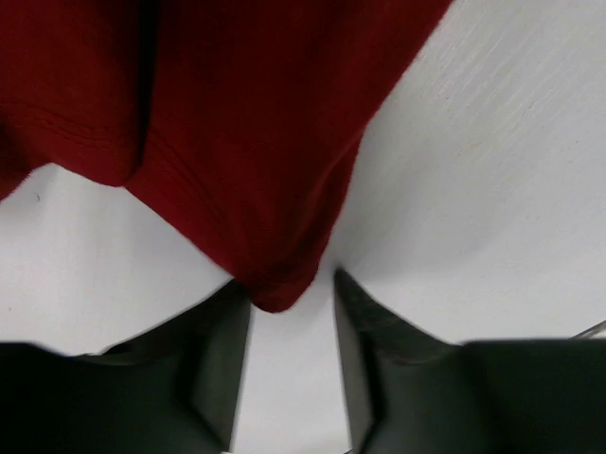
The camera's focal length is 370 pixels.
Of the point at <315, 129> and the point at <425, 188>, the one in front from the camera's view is the point at <315, 129>.
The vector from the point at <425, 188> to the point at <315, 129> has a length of 4.5 cm.
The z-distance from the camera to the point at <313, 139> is 9.2 cm.
